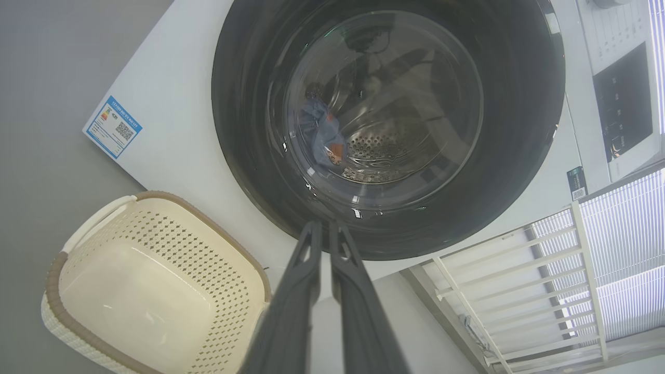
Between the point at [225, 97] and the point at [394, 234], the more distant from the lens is the point at [394, 234].
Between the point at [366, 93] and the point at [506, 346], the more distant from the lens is the point at [506, 346].
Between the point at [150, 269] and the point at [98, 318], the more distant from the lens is the point at [150, 269].
